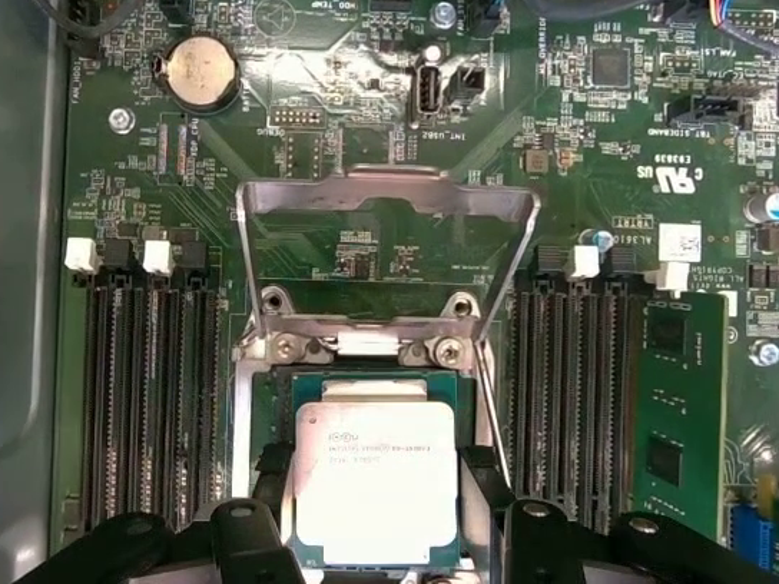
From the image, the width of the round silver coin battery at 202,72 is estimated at 21 mm.
